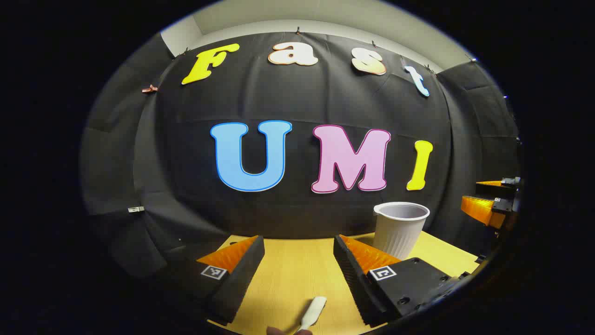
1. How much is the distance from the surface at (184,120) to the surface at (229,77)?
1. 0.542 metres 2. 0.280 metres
2
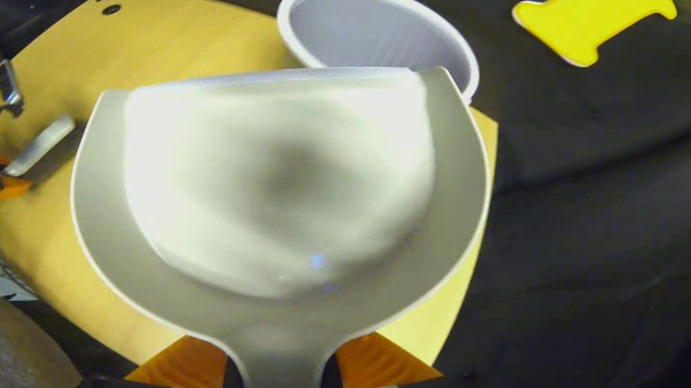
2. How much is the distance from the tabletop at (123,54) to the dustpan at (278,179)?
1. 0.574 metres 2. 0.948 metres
1
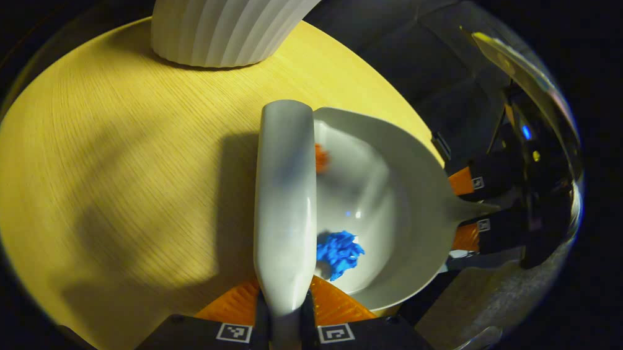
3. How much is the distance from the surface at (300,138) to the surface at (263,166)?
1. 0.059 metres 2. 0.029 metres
2
